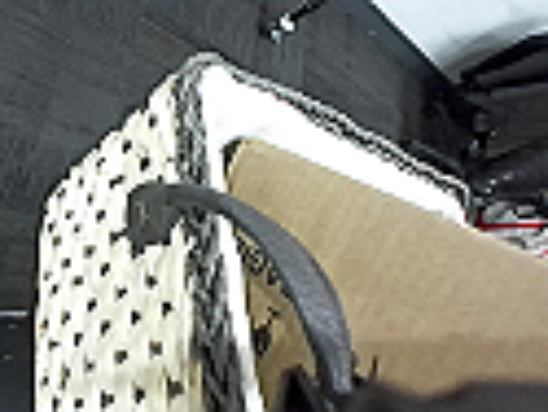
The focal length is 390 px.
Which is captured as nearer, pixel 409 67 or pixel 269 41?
pixel 269 41

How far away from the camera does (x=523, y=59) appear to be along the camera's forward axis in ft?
5.38

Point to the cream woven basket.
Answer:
(111, 295)

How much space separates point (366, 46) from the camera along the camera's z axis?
1.85 metres

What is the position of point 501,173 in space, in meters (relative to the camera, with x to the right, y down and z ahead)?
(0.845, -0.121, 1.540)

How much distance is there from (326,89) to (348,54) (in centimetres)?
27.0

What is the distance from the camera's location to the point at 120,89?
3.087 feet

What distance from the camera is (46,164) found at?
78.8cm

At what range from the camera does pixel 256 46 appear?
132.4 centimetres

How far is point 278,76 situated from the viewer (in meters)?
1.38

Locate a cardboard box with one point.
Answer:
(449, 287)

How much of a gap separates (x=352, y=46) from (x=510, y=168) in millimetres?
807

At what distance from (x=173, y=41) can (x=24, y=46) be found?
0.39 m

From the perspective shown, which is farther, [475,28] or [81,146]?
[475,28]

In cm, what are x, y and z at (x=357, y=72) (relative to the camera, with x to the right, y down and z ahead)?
(35.8, -58.2, 176.2)

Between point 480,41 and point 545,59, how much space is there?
0.993 feet

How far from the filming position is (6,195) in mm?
725

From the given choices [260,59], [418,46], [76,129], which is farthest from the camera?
[418,46]

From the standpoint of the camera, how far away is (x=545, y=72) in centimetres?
158.2
